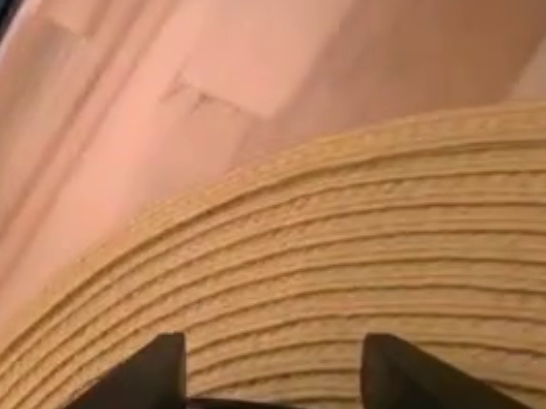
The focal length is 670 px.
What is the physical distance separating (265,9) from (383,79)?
43 millimetres

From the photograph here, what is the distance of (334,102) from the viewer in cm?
14.8

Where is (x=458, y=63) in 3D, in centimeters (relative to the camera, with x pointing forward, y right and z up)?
(13.5, 3.5, 2.7)

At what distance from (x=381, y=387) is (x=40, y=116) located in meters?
0.156

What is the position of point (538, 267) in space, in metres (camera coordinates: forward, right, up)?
(0.111, 0.042, -0.010)

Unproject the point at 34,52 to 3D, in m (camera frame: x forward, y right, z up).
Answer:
(0.225, -0.082, 0.052)

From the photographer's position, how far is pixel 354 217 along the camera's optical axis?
133 mm

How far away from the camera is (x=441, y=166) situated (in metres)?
0.126

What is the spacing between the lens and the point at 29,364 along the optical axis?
0.556ft

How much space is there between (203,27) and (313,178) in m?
0.063

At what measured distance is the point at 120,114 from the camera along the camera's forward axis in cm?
18.8

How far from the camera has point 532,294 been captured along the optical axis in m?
0.110

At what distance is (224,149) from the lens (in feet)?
0.530

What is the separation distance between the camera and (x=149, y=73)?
18.7 centimetres

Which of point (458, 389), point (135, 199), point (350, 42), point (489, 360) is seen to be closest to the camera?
point (458, 389)

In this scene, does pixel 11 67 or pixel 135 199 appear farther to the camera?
pixel 11 67

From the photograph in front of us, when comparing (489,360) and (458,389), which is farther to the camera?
(489,360)

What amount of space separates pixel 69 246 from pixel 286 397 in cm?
8.6

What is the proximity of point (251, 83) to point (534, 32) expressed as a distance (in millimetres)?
64

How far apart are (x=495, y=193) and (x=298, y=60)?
5.9 centimetres

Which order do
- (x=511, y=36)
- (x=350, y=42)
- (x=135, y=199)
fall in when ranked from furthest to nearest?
(x=135, y=199) → (x=350, y=42) → (x=511, y=36)

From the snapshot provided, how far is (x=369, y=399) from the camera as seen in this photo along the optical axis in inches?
4.07

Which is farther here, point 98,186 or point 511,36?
point 98,186
